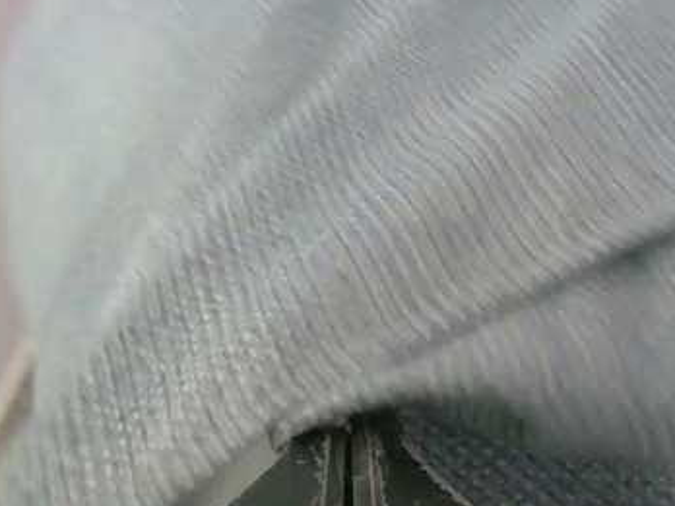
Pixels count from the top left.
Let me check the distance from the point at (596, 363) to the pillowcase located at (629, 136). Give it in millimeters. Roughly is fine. My estimate is 53 mm.
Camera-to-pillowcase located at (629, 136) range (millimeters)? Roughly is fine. It's about 164 mm away.
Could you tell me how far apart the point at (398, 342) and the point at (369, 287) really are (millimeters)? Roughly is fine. About 12 mm.
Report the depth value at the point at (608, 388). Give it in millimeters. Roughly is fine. Maybe 132 mm.
